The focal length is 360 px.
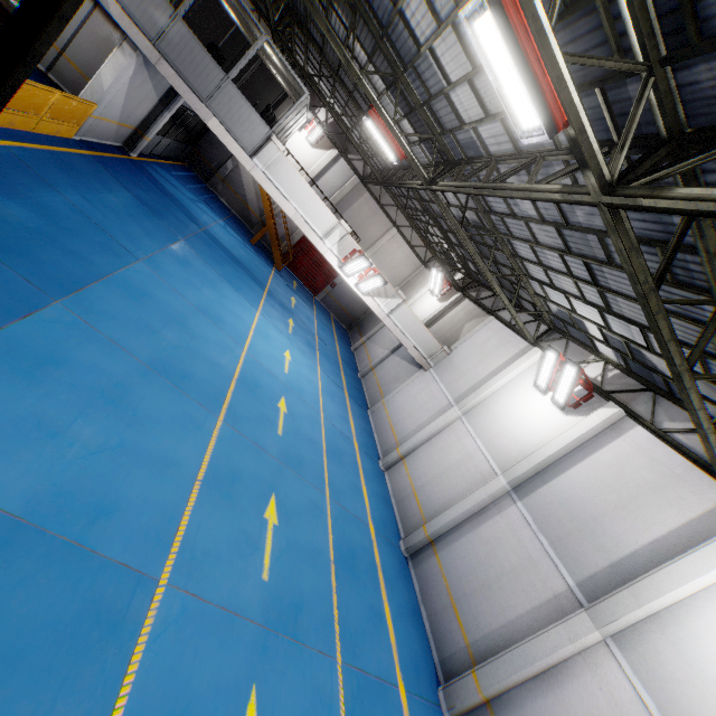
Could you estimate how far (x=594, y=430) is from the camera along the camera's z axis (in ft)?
34.1

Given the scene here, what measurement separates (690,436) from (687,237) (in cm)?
600

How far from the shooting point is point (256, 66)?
16.6 meters

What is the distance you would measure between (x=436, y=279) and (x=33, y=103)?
18962mm

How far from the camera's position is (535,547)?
9516 mm

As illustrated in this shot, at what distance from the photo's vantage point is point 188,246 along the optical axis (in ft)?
47.1

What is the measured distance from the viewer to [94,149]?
43.5 feet

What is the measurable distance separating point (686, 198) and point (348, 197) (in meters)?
24.0

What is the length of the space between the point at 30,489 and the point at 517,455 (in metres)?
11.9

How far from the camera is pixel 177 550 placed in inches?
225

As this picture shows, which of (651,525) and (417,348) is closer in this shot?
(651,525)

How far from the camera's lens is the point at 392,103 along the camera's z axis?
485 inches

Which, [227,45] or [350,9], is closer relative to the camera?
[350,9]

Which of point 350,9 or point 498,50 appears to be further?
point 350,9

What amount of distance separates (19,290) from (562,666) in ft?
43.3

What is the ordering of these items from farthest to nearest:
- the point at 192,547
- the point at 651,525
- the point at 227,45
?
1. the point at 227,45
2. the point at 651,525
3. the point at 192,547

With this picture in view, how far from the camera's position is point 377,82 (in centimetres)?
1231

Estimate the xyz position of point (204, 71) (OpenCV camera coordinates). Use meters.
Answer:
(-5.10, -9.51, 11.87)

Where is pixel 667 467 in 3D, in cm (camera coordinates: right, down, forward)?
(759, 268, 878)

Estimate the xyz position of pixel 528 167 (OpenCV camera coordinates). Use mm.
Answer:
(3492, -3905, 7328)

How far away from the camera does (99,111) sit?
1232 cm

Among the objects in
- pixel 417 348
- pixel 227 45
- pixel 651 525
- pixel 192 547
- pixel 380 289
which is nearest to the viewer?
pixel 192 547

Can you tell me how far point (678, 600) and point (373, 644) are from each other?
20.7 ft
